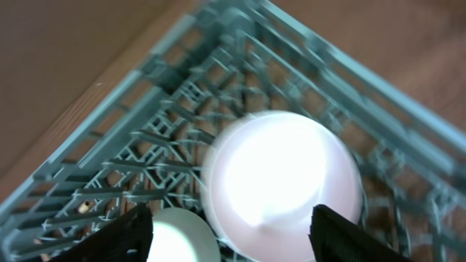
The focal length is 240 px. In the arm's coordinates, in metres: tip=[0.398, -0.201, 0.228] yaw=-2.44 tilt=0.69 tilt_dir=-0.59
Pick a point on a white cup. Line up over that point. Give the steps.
White cup: at (185, 243)
Where the gripper would land: (269, 195)
Gap right in the picture ≈ -0.081 m
Gap up in the picture ≈ -0.046 m
Picture right, in the arm's axes = (cos(yaw), sin(yaw)) = (cos(-2.44), sin(-2.44)) = (-0.764, -0.645)
Picture up, in the arm's axes = (-sin(yaw), cos(yaw)) = (0.645, -0.764)
Move = gap right × picture right + gap up × picture up = -0.081 × (-0.764, -0.645) + (-0.046) × (0.645, -0.764) = (0.032, 0.087) m
New position = tip + move = (0.398, -0.201) + (0.032, 0.087) = (0.430, -0.114) m
Distance to move = √(0.032² + 0.087²) = 0.093 m
Lined up to begin with (within 0.02 m)? 0.093 ≥ 0.02, so no
